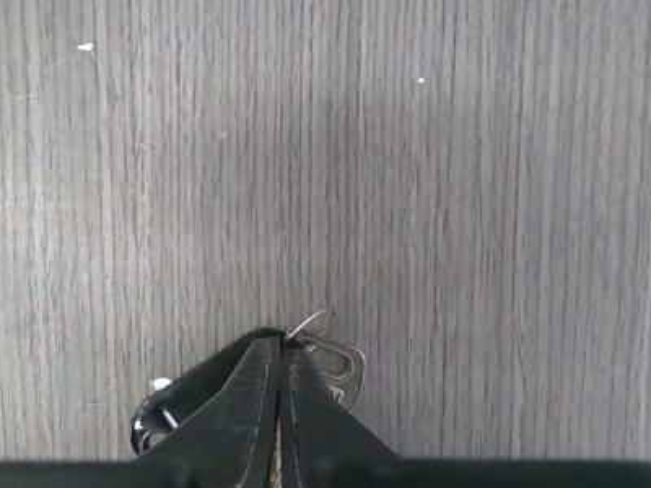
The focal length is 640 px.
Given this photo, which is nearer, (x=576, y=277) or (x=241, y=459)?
(x=241, y=459)

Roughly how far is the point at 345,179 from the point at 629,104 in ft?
0.243

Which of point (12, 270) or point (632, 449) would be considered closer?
point (12, 270)

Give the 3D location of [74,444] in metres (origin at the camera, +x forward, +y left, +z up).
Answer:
(0.148, 0.061, -0.049)

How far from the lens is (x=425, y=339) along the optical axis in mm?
161

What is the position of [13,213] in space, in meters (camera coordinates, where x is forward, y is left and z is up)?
(0.143, 0.072, 0.007)

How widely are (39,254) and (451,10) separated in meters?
0.112

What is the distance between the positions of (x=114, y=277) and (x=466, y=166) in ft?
0.291

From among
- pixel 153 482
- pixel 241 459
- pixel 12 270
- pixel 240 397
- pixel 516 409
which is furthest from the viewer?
pixel 516 409

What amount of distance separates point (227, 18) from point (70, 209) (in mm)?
57

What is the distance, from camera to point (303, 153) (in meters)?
0.153

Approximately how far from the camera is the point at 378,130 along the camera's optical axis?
6.11 inches

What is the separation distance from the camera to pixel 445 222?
159 millimetres

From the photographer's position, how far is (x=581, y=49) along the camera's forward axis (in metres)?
0.162

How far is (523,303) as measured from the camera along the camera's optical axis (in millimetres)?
164

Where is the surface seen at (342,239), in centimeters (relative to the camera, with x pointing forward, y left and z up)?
(15.5, -0.4, 0.1)

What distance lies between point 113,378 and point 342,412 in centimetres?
7.3

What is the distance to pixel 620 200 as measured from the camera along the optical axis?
16.6 cm

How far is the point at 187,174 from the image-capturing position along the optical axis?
0.149m

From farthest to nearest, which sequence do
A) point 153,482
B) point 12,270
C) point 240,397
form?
point 12,270 > point 240,397 > point 153,482

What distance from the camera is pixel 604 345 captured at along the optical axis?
16.9cm

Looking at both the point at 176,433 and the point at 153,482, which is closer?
the point at 153,482
